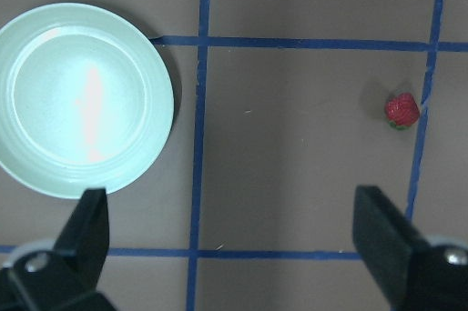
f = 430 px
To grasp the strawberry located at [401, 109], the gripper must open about 1.2 inches.
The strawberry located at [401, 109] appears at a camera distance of 16.9 inches.
